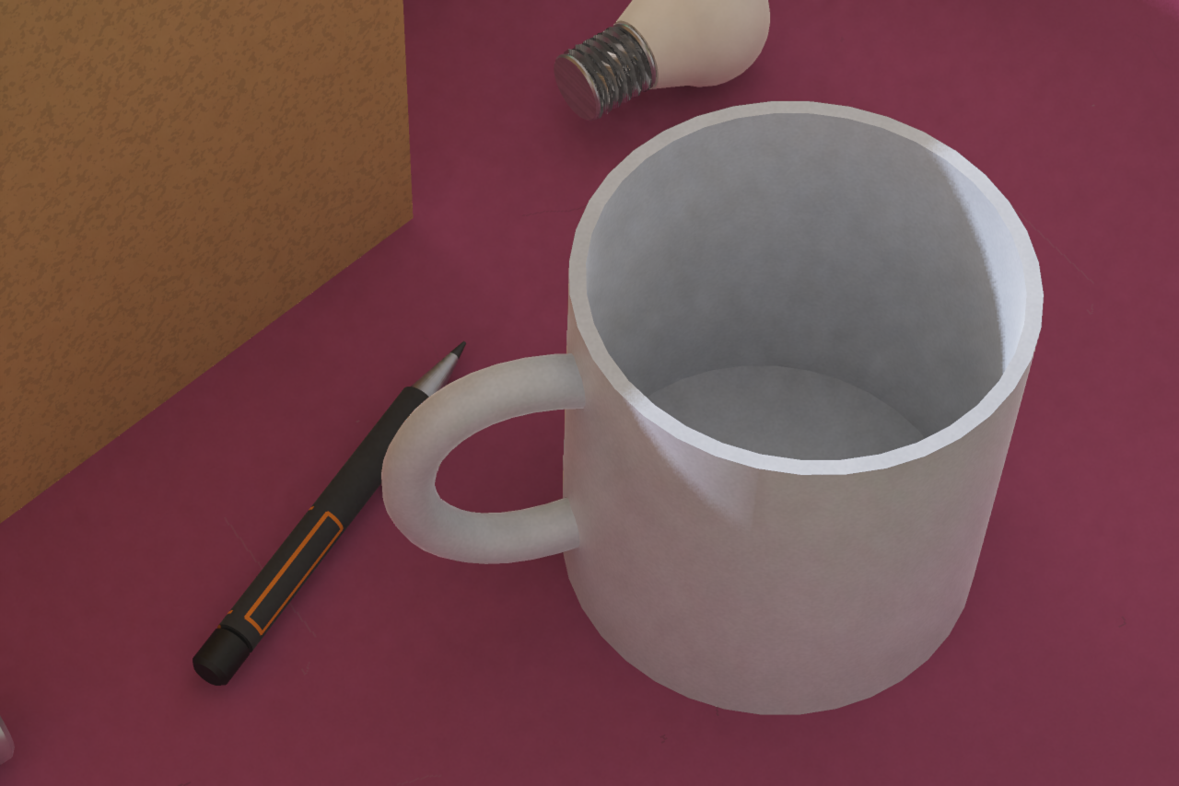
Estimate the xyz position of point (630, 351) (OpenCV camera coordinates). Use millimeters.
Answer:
(8, -8, 536)

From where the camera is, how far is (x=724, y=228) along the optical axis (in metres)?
0.521

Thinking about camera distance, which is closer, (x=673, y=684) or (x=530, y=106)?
(x=673, y=684)

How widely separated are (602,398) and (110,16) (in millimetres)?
109

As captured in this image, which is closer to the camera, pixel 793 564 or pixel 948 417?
pixel 793 564

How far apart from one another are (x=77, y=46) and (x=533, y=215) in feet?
0.485

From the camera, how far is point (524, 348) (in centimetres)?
56.7

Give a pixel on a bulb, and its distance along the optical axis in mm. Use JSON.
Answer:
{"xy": [661, 51], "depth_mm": 589}

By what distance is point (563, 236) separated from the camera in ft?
1.920

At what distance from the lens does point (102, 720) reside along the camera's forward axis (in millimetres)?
512

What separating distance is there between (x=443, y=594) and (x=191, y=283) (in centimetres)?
8.1

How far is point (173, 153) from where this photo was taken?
1.656ft

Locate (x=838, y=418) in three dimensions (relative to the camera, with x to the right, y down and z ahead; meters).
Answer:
(0.052, 0.005, 0.553)

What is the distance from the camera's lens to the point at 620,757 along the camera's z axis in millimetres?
511

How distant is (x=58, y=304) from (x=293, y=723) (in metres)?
0.092

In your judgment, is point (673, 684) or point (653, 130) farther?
point (653, 130)

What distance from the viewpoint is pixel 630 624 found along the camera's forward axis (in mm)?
511

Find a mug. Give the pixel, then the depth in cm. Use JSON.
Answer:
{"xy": [774, 348], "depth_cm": 55.6}

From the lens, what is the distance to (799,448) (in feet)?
1.800
